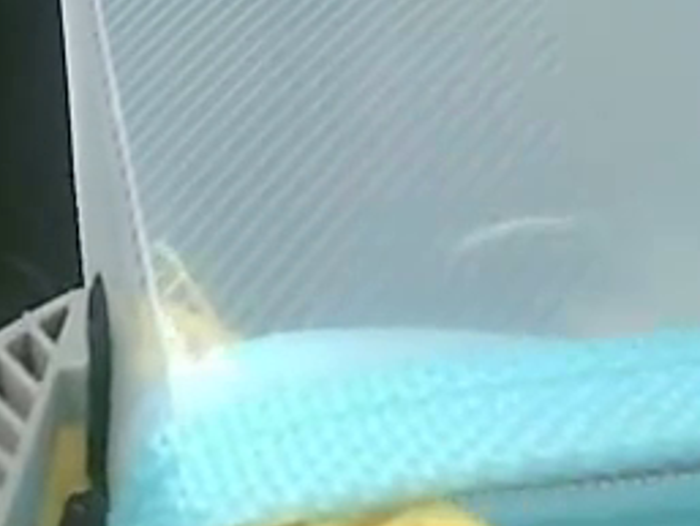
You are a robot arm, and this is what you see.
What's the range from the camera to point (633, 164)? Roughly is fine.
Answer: 20 cm.
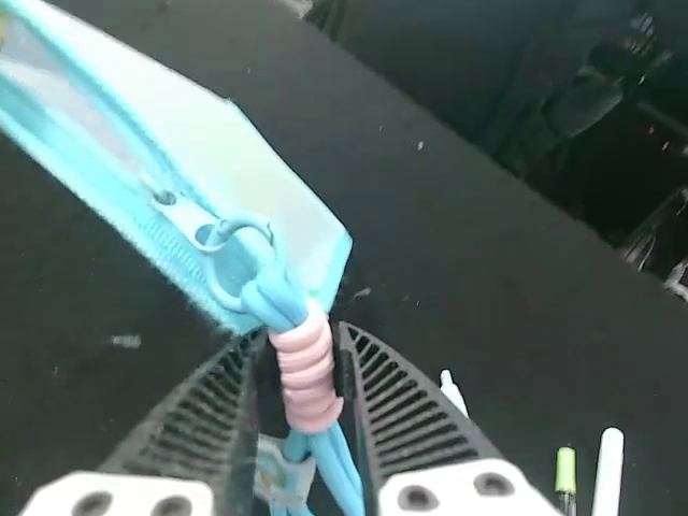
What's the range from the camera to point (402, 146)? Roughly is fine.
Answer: 43 cm.
